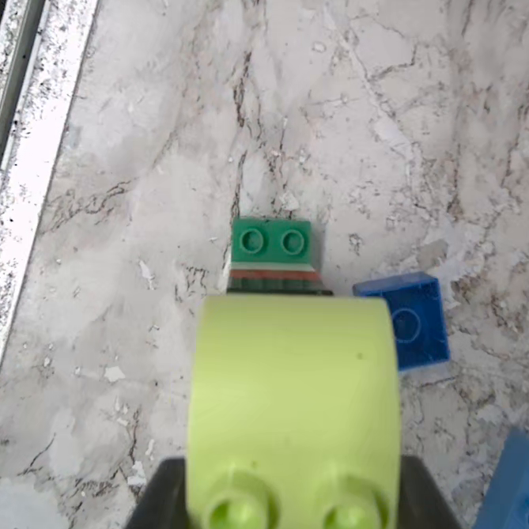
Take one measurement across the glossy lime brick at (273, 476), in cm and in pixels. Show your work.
Real size ≈ 3.1 cm
Edge pixels: (187, 473), (397, 482)
Apparent size = sqrt((397 - 187)^2 + (482 - 473)^2) = 210 px
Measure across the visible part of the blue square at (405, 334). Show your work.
Real size ≈ 3.7 cm
Edge pixels: (393, 276), (412, 368)
Apparent size = sqrt((412 - 393)^2 + (368 - 276)^2) = 94 px
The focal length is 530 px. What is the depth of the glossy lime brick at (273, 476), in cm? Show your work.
Distance = focal length * real size / apparent size = 530 * 3.1 / 210 = 7.8 cm
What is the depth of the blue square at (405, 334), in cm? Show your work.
Distance = focal length * real size / apparent size = 530 * 3.7 / 94 = 20.9 cm
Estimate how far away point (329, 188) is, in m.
0.234
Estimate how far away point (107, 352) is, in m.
0.228
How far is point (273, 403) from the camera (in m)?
0.078
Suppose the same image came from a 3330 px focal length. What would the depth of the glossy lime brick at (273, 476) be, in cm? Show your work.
Distance = focal length * real size / apparent size = 3330 * 3.1 / 210 = 49.2 cm
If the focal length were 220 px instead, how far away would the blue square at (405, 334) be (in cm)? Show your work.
Distance = focal length * real size / apparent size = 220 * 3.7 / 94 = 8.7 cm
